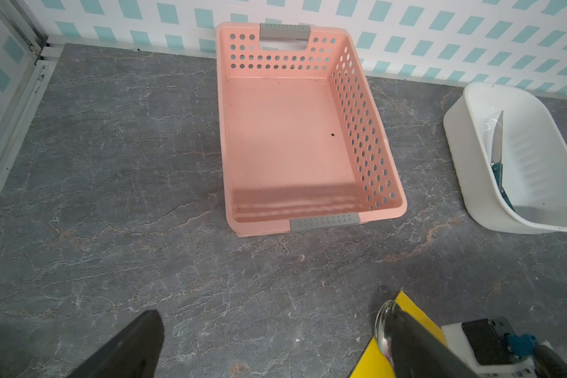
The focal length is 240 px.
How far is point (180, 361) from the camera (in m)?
0.261
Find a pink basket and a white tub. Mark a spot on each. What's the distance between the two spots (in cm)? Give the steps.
Pink basket: pixel (311, 172), depth ≈ 36.9 cm
White tub: pixel (544, 185), depth ≈ 38.4 cm
Offset across the image ≈ 38.2 cm
Depth offset = 38.4 - 36.9 = 1.5 cm
Straight-line distance = √(offset across the image² + depth offset²) = √(38.2² + 1.5²) = 38.2 cm
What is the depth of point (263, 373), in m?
0.267
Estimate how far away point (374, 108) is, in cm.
32.5
